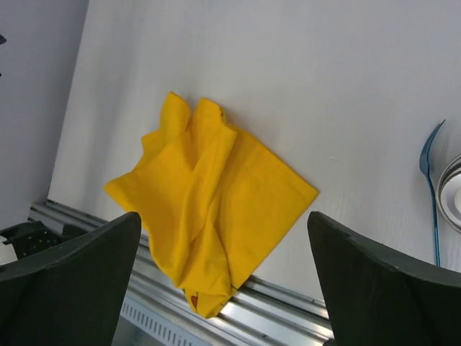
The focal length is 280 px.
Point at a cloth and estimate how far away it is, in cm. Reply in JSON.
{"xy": [209, 194], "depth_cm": 41.4}
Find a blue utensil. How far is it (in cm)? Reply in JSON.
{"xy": [431, 187], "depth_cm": 29.2}
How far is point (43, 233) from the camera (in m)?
0.51
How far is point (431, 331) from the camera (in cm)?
6.2
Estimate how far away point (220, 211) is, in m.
0.43
